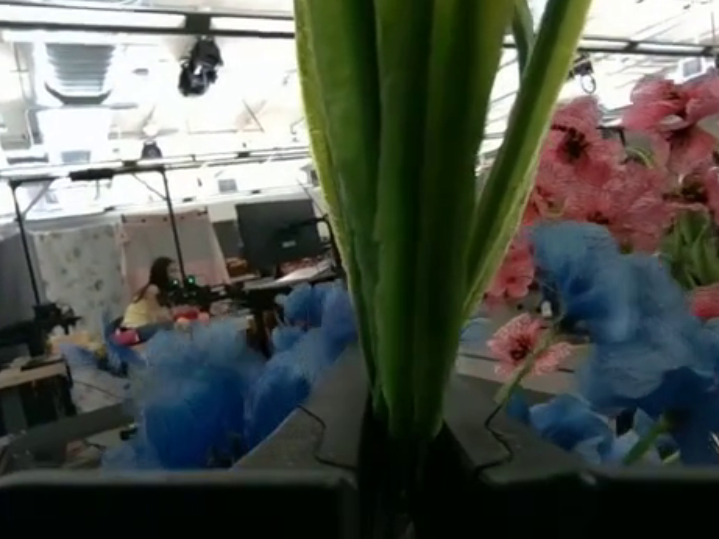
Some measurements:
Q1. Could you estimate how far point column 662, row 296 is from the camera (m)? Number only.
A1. 0.10

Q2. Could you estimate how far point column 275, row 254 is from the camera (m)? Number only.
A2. 3.31

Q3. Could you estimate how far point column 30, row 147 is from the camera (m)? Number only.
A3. 3.58

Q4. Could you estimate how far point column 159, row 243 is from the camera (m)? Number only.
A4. 3.58

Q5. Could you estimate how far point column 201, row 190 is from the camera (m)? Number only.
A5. 4.22

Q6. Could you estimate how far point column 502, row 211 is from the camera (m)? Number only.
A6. 0.07

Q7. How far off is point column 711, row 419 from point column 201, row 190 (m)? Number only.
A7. 4.40

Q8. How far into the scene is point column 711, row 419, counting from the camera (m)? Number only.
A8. 0.10

